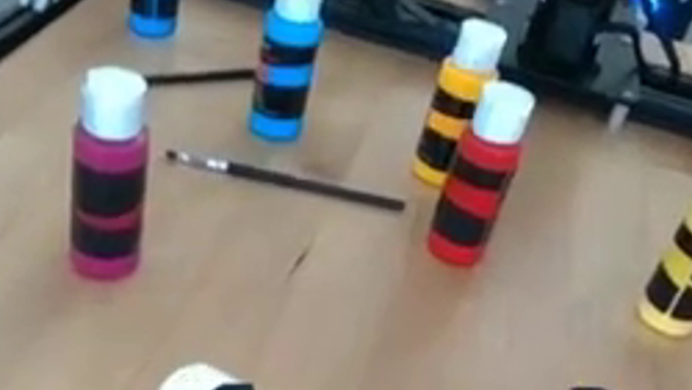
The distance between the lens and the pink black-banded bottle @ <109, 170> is 15.5 in.
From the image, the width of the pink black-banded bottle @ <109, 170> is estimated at 1.2 in.
